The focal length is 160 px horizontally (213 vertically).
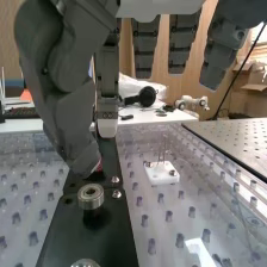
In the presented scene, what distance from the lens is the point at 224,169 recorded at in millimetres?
230

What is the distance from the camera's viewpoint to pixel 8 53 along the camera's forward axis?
228.9cm

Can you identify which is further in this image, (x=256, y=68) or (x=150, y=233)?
(x=256, y=68)

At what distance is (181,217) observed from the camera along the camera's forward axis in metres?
0.155

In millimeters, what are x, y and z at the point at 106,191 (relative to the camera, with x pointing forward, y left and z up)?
(176, 31, -48)

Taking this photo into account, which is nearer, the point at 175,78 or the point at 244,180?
the point at 244,180

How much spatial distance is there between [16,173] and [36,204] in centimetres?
8.2

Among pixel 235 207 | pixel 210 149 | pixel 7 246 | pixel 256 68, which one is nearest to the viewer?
pixel 7 246

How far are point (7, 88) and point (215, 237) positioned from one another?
2.616 metres

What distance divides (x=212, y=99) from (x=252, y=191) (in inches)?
118.07

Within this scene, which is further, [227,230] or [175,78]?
[175,78]

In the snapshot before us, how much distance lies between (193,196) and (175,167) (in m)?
0.058

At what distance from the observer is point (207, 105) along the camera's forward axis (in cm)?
287.6

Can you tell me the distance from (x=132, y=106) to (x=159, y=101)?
0.799 feet

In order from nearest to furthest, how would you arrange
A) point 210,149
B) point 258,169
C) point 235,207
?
1. point 235,207
2. point 258,169
3. point 210,149

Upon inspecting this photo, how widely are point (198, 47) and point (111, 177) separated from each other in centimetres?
287.5

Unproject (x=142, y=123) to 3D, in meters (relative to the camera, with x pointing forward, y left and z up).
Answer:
(0.713, -0.031, 0.031)

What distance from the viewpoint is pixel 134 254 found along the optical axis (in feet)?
0.376

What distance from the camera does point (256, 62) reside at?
2576 millimetres

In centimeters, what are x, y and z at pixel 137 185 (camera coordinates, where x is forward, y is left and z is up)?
(19.9, -0.3, -4.8)

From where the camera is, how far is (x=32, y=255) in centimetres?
12.3

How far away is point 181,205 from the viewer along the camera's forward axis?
169mm

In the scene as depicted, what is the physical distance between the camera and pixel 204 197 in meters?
0.180
